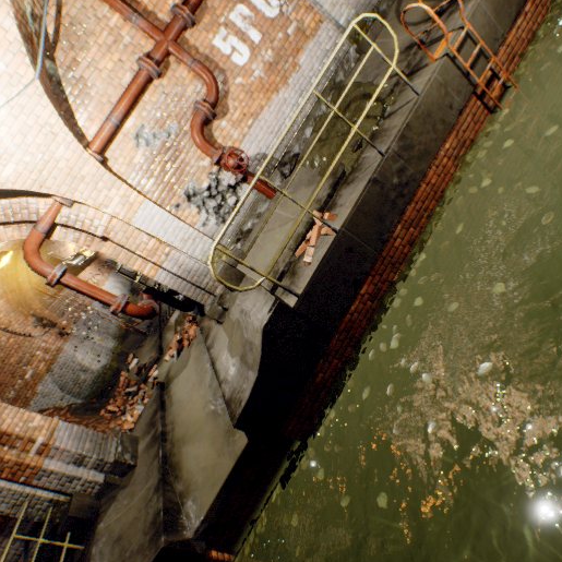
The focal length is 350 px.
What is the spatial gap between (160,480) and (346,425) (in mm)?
2974

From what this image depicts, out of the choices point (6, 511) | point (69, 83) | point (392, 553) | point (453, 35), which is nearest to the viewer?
point (453, 35)

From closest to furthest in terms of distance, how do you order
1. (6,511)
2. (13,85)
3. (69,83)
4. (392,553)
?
(13,85)
(69,83)
(6,511)
(392,553)

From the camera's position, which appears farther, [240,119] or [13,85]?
[240,119]

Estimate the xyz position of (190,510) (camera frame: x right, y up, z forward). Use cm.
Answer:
(-126, -321, 521)

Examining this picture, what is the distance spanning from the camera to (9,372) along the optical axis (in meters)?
10.3

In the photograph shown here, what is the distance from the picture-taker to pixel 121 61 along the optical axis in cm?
532

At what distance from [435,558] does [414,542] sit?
0.38 m

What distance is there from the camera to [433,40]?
5.10 metres

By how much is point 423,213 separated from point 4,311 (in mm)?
10719

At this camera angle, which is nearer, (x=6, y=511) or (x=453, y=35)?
(x=453, y=35)

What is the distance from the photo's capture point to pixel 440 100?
4.66 m

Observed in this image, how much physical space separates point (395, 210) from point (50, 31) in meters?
5.59

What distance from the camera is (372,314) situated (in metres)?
5.09

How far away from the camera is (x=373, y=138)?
517 cm

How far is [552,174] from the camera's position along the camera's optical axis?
5743 millimetres

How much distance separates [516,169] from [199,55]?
5.57 metres

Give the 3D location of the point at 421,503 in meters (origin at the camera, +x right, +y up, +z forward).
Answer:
(2.53, -3.95, 6.40)

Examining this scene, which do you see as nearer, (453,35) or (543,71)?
(453,35)

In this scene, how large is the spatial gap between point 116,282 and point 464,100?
19990 millimetres

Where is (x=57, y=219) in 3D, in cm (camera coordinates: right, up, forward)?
(-339, 95, 541)

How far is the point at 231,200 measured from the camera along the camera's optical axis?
630cm

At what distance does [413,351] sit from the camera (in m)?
5.48
